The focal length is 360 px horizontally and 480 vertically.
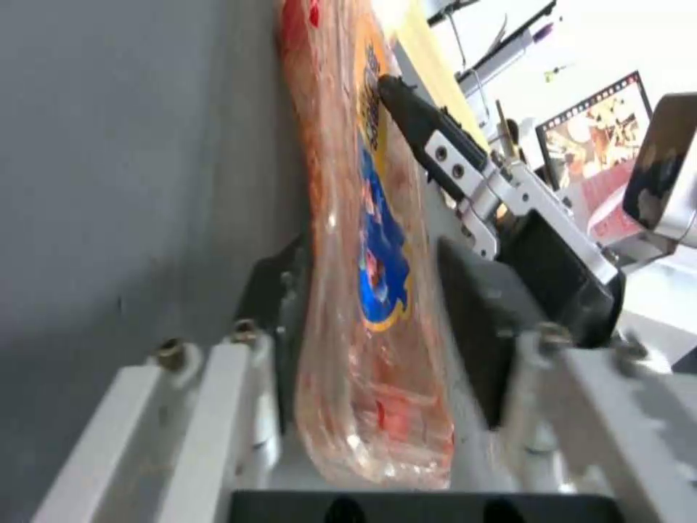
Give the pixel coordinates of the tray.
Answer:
(362, 290)

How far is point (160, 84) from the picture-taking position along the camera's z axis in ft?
0.413

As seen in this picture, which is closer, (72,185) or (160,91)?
(72,185)

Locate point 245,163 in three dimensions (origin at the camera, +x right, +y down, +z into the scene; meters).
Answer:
(-0.043, -0.032, 0.151)

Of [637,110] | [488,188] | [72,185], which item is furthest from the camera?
[637,110]

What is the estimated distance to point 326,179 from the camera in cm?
13.8

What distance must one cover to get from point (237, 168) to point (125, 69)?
45 mm

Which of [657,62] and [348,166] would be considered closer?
[348,166]

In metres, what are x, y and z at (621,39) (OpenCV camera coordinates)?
(2.383, -1.454, 3.021)

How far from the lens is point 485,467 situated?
274mm

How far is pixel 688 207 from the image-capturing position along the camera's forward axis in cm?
12.7

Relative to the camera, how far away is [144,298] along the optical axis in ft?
0.332

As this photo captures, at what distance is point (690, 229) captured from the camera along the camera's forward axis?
12.9cm

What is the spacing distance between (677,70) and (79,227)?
4222 mm

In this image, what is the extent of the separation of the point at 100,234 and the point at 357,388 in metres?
0.088

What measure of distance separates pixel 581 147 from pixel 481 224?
1552mm

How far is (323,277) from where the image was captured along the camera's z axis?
127mm

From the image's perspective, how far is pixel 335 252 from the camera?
13.1 centimetres
